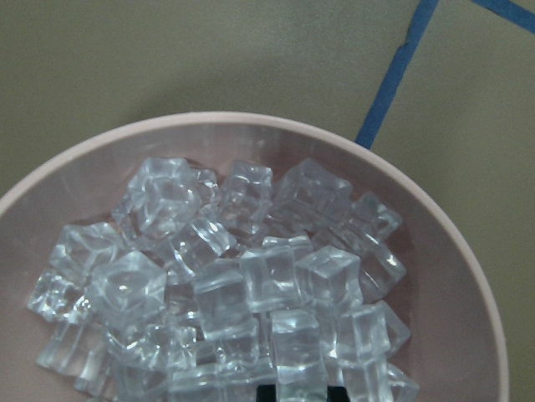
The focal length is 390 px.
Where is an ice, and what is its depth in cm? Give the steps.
Location: (268, 268)
Endpoints: (265, 249), (274, 309)
Size in pixels = √((274 - 265)² + (309 - 249)²) = 61 px
Real size ≈ 2.6 cm
Depth = focal length × real size / size in pixels = 390 × 2.6 / 61 = 16.6 cm
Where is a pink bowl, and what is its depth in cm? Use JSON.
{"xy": [454, 355], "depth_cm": 15.8}
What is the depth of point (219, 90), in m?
0.218
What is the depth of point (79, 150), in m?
0.121
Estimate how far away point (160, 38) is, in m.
0.214
